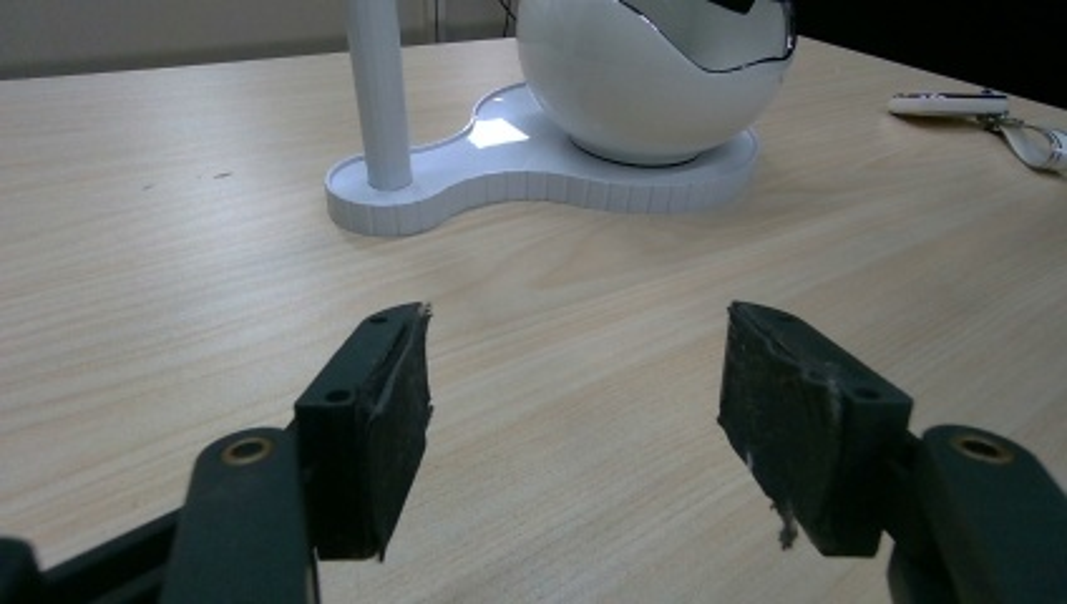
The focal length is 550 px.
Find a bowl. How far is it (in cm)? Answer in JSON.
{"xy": [655, 76], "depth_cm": 22.6}
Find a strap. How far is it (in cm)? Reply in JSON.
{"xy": [1035, 149], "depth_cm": 35.0}
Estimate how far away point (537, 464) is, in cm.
15.5
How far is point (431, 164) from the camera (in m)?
0.267
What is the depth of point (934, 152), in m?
0.361
